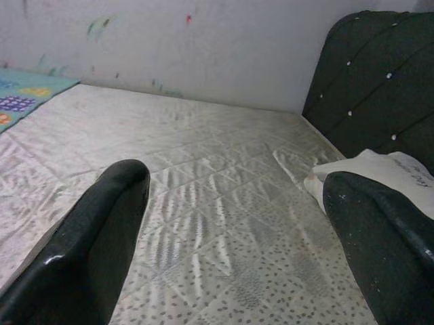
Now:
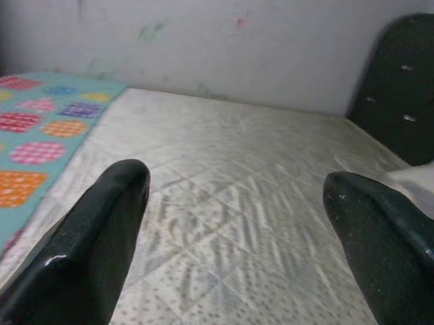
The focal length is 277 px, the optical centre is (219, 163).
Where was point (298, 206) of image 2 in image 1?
[207, 198]
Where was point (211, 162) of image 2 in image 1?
[133, 154]
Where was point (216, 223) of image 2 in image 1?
hidden
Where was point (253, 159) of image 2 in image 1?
[180, 153]
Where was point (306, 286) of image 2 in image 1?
[176, 275]
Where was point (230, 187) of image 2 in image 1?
hidden
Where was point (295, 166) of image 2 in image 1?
[223, 160]
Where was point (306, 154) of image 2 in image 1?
[242, 148]
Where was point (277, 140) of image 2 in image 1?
[216, 135]
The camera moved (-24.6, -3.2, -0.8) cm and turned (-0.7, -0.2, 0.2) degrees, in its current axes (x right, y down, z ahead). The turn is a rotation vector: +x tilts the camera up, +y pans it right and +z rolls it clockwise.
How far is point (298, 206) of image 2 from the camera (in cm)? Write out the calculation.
Match in image 1: (207, 198)
Lens distortion: small
Without the rotation = (207, 198) rotated by (0.7, 0.2, -0.2) degrees = (208, 195)
Disparity in x = 208 - 298 = -90 px
Pixels from centre = 208 - 219 = -11 px
Depth = (focal length * move right - pixels from centre * move ahead) / disparity = (277 * (-24.6) - (-11) * (-0.8)) / (-90) = (-6814.2 - 8.8) / (-90) = -6823 / (-90) = 75.8 cm
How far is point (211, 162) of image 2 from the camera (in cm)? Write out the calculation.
Match in image 1: (133, 154)
Lens distortion: small
Without the rotation = (133, 154) rotated by (0.7, 0.2, -0.2) degrees = (134, 151)
Disparity in x = 134 - 211 = -77 px
Pixels from centre = 134 - 219 = -85 px
Depth = (focal length * move right - pixels from centre * move ahead) / disparity = (277 * (-24.6) - (-85) * (-0.8)) / (-77) = (-6814.2 - 68) / (-77) = -6882.2 / (-77) = 89.4 cm
